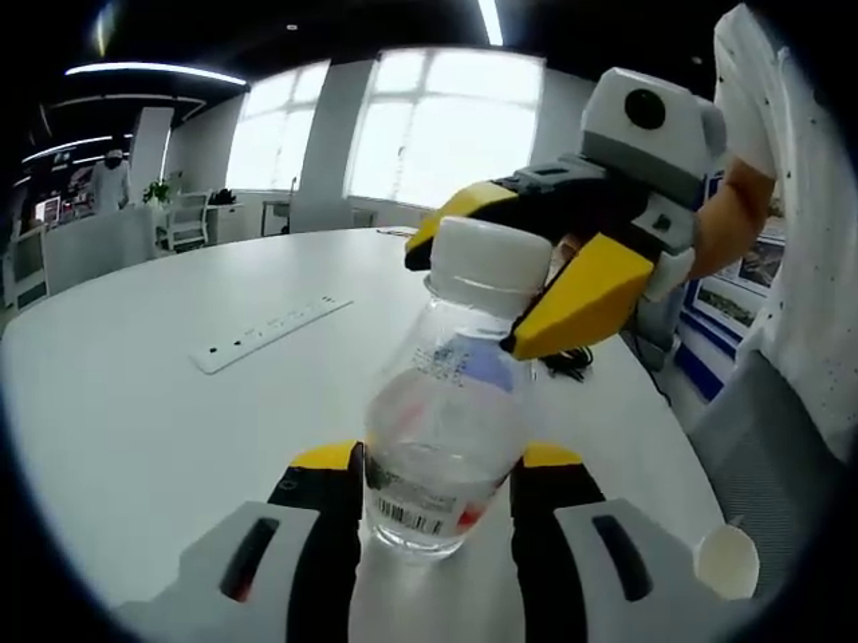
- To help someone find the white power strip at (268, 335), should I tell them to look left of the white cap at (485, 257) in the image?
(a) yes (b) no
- a
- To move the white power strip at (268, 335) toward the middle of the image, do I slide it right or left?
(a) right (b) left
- a
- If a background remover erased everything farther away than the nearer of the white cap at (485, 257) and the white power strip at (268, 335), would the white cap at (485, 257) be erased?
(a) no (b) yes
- a
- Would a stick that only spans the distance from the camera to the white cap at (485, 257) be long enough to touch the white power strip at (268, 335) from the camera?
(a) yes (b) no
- b
